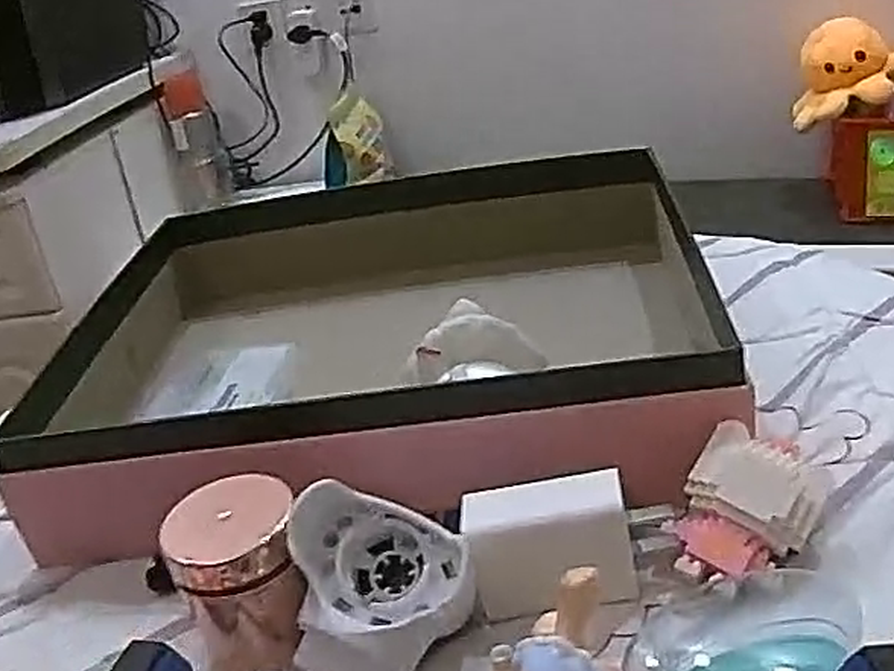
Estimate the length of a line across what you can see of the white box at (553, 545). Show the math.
True size ~ 4.8 cm
Edges: (472, 559), (628, 533)
Size in pixels = sqrt((628 - 472)**2 + (559 - 533)**2) = 158 px
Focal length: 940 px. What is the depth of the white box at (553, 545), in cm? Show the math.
Depth = focal length * true size / size in pixels = 940 * 4.8 / 158 = 28.6 cm
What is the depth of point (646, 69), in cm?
143.7
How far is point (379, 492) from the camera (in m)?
0.324
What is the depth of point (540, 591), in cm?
28.9
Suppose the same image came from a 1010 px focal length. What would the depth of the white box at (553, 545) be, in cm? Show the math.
Depth = focal length * true size / size in pixels = 1010 * 4.8 / 158 = 30.7 cm
